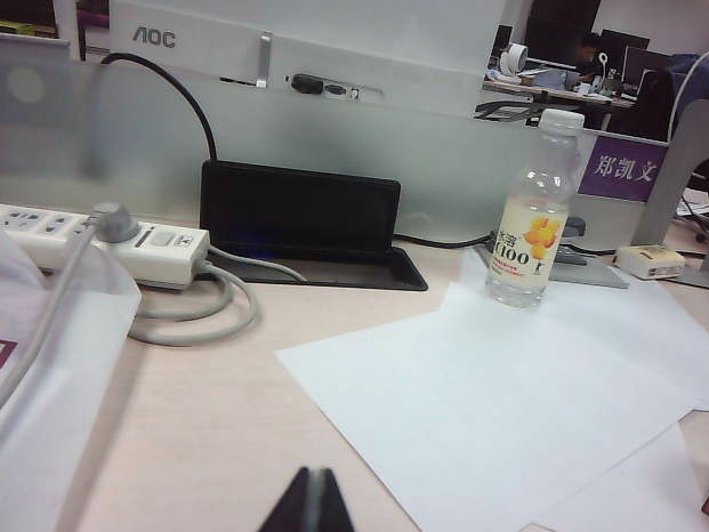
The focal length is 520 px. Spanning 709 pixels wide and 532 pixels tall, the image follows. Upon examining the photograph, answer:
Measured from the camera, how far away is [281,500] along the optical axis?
295 millimetres

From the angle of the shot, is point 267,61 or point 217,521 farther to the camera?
point 267,61

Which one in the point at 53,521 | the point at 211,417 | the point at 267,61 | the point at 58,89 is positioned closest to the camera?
the point at 53,521

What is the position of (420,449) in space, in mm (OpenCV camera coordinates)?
(45, 124, 349)

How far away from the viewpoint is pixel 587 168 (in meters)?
0.708

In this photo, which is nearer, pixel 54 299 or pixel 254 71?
pixel 54 299

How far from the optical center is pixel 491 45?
0.742 m

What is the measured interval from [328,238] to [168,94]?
0.778 feet

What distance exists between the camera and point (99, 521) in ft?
0.886

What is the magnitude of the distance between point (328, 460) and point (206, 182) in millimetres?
367

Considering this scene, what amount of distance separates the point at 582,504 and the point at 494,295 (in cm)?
28.2

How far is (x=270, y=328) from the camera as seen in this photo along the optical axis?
0.458m

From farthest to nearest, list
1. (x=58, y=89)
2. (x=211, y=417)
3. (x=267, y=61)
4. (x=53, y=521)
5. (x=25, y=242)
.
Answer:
1. (x=267, y=61)
2. (x=58, y=89)
3. (x=25, y=242)
4. (x=211, y=417)
5. (x=53, y=521)

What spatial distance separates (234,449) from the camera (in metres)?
0.326

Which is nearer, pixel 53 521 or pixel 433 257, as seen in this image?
pixel 53 521

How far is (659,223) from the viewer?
2.484 ft

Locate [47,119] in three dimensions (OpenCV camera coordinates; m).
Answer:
(-0.327, -0.156, 0.563)

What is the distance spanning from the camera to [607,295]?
64.3 cm

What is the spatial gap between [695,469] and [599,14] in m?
5.140

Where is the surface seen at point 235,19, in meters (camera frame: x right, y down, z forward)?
(-0.167, -0.348, 0.742)

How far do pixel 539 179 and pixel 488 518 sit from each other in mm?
345

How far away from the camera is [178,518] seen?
0.278 metres

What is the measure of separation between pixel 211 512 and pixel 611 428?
0.301 metres
